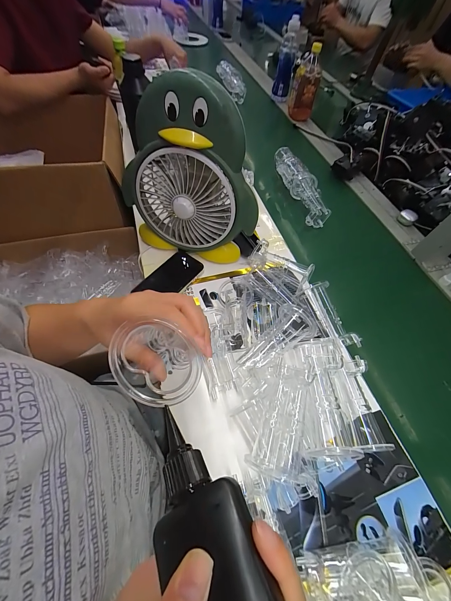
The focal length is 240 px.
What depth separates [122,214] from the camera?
721 mm

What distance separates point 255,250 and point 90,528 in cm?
46.4

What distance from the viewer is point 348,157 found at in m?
0.717

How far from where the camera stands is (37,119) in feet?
2.590

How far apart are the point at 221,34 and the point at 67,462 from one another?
2253mm

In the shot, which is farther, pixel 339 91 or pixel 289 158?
pixel 339 91

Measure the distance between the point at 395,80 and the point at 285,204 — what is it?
1.043 metres

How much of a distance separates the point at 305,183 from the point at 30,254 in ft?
2.743

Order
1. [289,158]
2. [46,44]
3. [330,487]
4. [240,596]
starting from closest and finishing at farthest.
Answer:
[240,596]
[330,487]
[289,158]
[46,44]

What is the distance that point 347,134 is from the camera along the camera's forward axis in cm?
80.4

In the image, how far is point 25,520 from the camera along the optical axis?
6.86 inches

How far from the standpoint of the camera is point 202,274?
0.511 meters

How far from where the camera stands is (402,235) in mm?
664

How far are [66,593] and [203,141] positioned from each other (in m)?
0.484

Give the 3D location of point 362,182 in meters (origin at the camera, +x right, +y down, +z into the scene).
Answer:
(0.426, -0.367, 0.739)

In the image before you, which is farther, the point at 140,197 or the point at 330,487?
the point at 140,197

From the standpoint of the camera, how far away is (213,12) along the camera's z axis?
149.8 cm

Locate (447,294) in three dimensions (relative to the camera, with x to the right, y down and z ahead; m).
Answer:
(0.515, -0.013, 0.551)

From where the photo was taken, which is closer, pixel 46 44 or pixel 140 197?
pixel 140 197

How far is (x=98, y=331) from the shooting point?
0.237 metres

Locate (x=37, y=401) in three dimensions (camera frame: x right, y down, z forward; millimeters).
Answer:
(-171, 93, 217)

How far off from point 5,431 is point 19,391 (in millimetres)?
32

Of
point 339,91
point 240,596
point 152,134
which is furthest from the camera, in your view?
point 339,91
